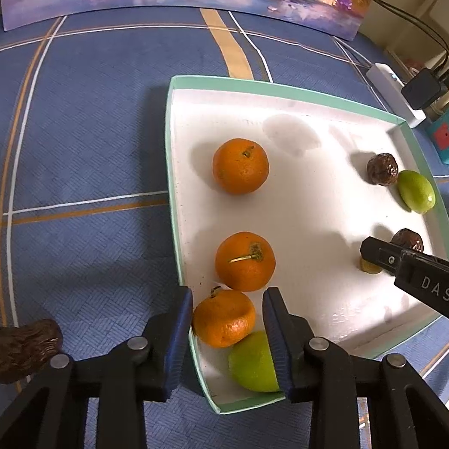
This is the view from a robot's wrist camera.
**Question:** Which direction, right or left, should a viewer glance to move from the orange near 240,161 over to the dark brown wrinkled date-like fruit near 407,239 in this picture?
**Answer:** Right.

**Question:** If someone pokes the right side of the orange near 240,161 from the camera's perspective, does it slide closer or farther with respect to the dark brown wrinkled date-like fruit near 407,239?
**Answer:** Farther.

